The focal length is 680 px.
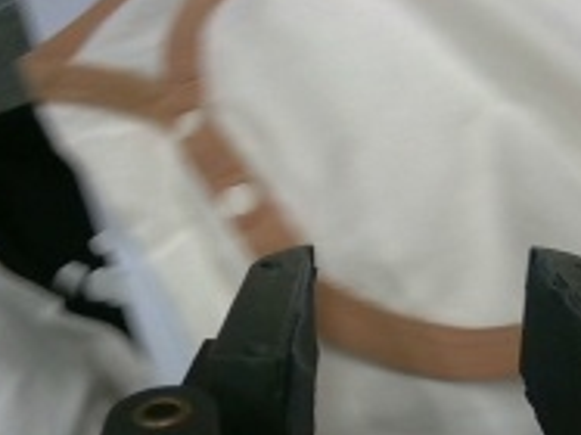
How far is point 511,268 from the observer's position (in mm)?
145

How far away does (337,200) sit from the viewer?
0.167 m

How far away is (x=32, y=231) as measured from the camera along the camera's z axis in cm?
28.6

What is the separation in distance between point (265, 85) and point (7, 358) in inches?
4.31

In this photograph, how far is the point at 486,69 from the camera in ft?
0.576

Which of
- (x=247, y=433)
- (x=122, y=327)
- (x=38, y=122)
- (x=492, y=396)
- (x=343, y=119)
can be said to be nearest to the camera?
(x=247, y=433)

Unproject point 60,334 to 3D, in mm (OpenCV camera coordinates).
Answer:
(-83, 43, 253)

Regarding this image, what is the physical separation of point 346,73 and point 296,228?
0.050 meters

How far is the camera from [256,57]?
199 millimetres

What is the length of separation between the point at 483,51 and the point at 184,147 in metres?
0.084

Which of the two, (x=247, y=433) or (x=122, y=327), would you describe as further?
(x=122, y=327)

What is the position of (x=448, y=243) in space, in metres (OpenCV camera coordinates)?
(0.037, 0.006, 0.154)

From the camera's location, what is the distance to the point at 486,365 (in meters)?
0.132

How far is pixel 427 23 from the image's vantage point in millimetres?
189

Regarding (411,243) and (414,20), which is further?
(414,20)

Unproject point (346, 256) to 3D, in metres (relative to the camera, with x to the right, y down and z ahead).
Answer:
(0.014, 0.009, 0.159)

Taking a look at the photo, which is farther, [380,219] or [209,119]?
[209,119]

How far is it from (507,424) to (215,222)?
8.7cm

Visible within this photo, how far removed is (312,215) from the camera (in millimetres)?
167

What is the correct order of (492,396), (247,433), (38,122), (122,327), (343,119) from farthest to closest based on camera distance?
(38,122)
(122,327)
(343,119)
(492,396)
(247,433)

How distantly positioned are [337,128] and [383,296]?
5.2cm

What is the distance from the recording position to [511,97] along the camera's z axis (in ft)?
0.554

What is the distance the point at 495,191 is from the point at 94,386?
0.463 ft
